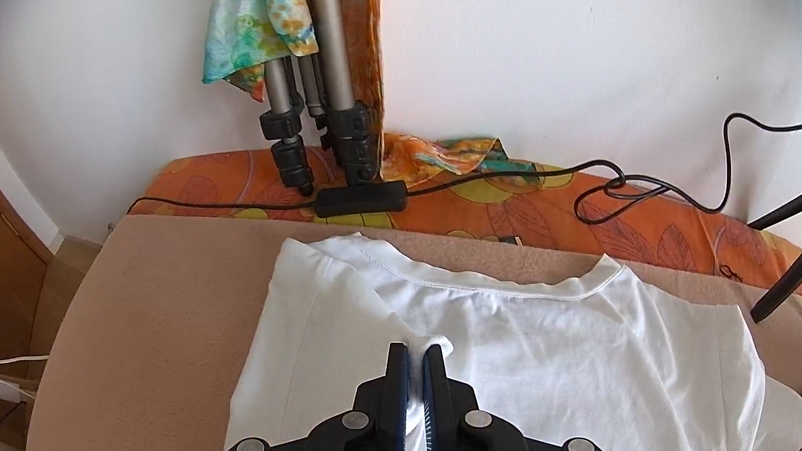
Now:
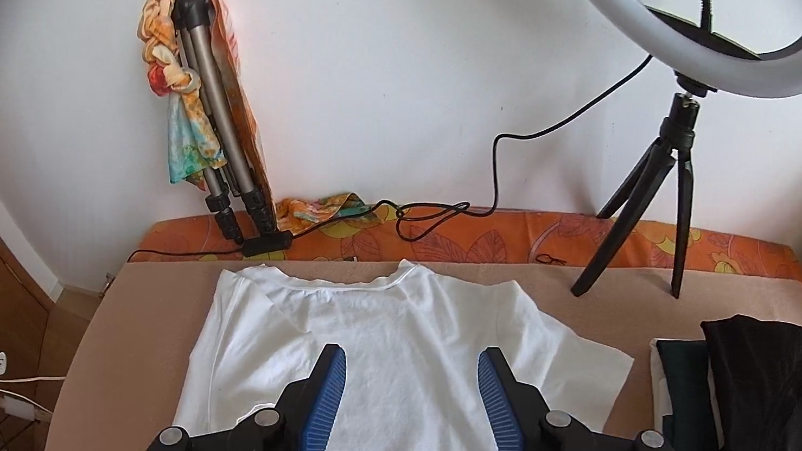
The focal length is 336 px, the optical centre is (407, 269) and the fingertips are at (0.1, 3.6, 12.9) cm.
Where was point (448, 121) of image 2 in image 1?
[656, 74]
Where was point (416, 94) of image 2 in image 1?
[634, 25]
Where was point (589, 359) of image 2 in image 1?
[783, 407]
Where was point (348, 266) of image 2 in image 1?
[511, 252]
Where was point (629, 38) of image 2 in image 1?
out of view
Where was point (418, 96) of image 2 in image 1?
[635, 28]
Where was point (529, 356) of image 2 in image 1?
[750, 407]
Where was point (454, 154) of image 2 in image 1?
[649, 118]
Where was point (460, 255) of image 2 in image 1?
[650, 254]
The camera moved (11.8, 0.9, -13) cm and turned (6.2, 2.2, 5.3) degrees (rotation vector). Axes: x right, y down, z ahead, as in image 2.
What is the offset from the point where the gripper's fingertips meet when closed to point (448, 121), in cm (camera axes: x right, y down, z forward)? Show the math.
In image 1: (656, 74)
Lens distortion: too large to triangulate
Depth by eye ≈ 30.2 cm
Right of the camera ≈ 4.0 cm
Down from the camera ≈ -14.4 cm
From the fingertips = (right, down, depth) - fingertips = (4.0, -14.4, 30.2) - (0.1, 3.6, 12.9) = (3.9, -18.0, 17.3) cm
Between the fingers? no
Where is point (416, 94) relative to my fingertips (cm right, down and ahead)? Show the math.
In image 1: (634, 25)
Lens distortion: too large to triangulate
Depth by eye ≈ 28.5 cm
Right of the camera ≈ 0.8 cm
Down from the camera ≈ -16.4 cm
From the fingertips = (right, down, depth) - fingertips = (0.8, -16.4, 28.5) - (0.1, 3.6, 12.9) = (0.7, -20.0, 15.6) cm
Between the fingers? no
